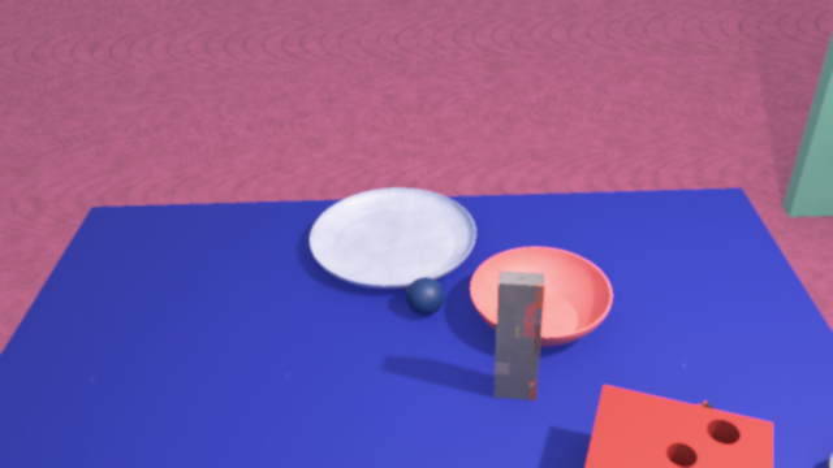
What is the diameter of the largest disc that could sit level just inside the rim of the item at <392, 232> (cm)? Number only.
20
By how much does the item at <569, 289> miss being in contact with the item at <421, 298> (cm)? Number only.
3
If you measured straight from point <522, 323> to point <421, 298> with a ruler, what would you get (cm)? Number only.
17
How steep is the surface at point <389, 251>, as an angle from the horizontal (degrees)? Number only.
0
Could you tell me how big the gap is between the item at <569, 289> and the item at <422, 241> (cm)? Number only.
4
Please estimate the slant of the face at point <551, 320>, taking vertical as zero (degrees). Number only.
90
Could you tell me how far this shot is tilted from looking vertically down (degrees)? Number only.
54
